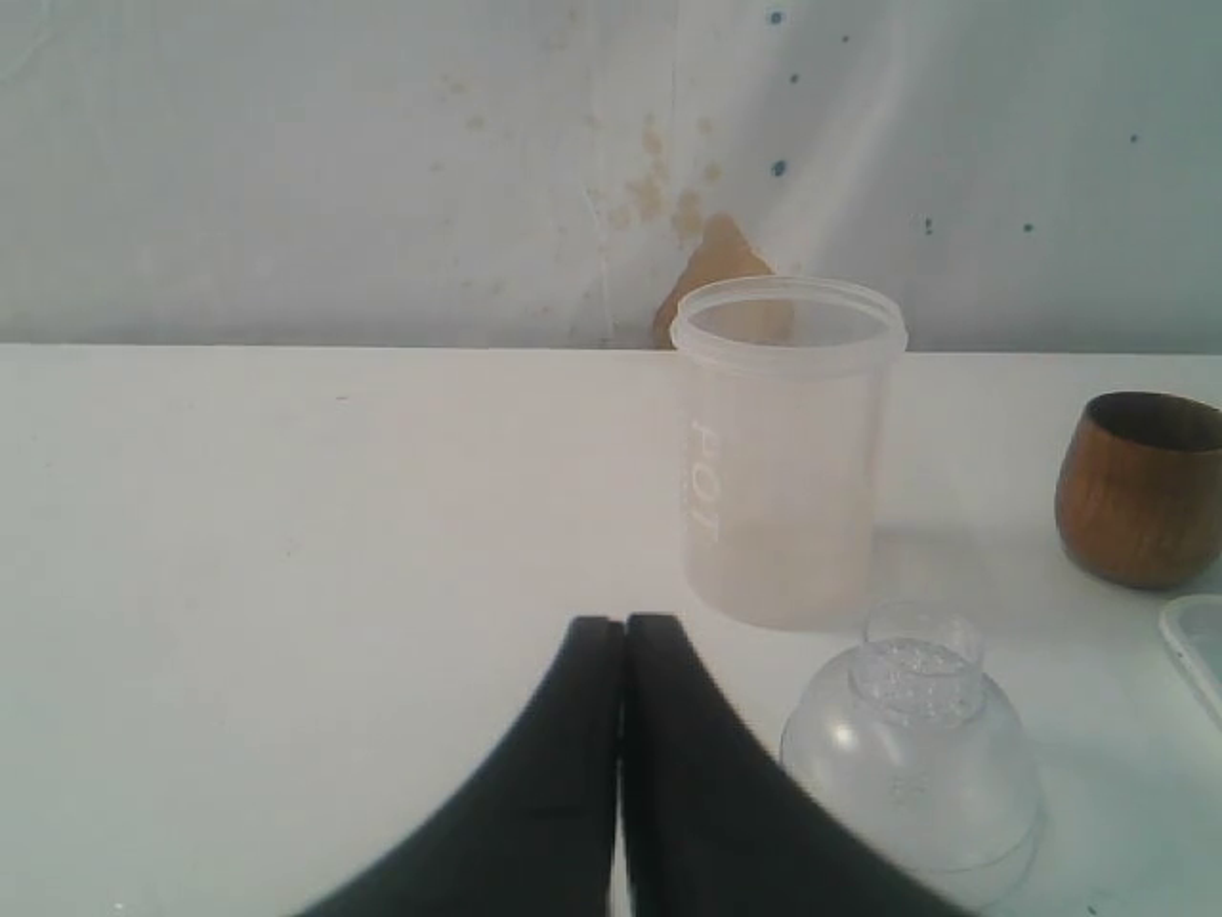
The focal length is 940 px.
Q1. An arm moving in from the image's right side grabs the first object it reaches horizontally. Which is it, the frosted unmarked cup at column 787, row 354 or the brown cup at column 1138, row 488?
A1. the brown cup

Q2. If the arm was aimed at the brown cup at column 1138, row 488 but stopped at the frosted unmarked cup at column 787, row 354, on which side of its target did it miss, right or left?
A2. left

